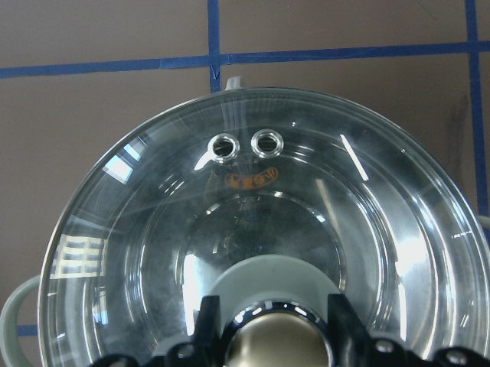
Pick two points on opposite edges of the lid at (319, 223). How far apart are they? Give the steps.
Physical span ≈ 21.8 cm
Edge pixels: (55, 230), (474, 219)
Span in pixels = √((474 − 55)² + (230 − 219)²) = 419 px
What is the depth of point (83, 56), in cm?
32.7
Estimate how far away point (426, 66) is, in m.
0.33
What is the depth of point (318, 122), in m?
0.21
